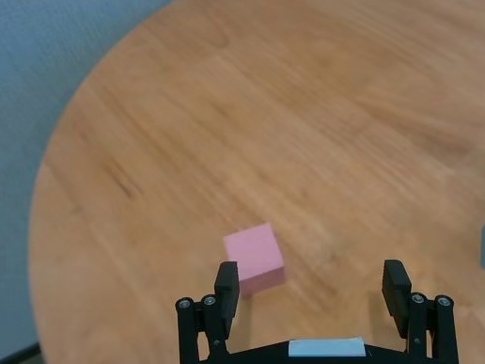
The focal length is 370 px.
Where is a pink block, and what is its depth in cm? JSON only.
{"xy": [253, 258], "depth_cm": 21.3}
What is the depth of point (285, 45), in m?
0.368
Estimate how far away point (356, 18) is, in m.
0.390
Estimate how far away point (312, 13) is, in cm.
39.7
